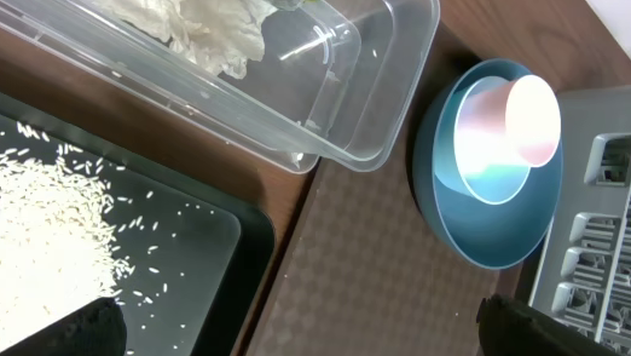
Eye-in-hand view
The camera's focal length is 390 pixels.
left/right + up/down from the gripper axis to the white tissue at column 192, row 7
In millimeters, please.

Left: 65 millimeters, up: 60 millimeters

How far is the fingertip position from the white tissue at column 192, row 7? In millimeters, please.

Approximately 210 millimeters

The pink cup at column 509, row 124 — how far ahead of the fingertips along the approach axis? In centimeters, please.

Approximately 22.7 centimeters

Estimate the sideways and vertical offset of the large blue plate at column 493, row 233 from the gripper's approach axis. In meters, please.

Right: 0.206 meters, down: 0.161 meters

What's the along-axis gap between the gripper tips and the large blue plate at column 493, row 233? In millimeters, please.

Approximately 274 millimeters

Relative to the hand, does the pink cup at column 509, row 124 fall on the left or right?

Right

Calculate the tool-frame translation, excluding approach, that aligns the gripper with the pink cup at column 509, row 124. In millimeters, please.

Right: 168 millimeters, down: 26 millimeters

